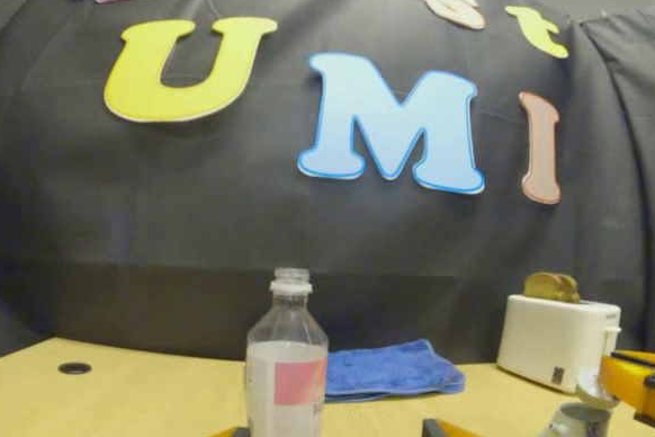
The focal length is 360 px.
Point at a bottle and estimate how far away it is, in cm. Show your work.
Pixel: (285, 338)
Edges: (247, 377), (324, 381)
Span in the image = √((324 - 247)² + (381 - 377)²) = 77 px
Physical span ≈ 5.6 cm
Depth = focal length × physical span / span in the image = 360 × 5.6 / 77 = 26.2 cm
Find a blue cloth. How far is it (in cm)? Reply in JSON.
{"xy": [404, 369], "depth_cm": 56.5}
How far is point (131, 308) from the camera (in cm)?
58.3
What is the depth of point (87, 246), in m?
0.562
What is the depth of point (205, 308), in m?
0.604
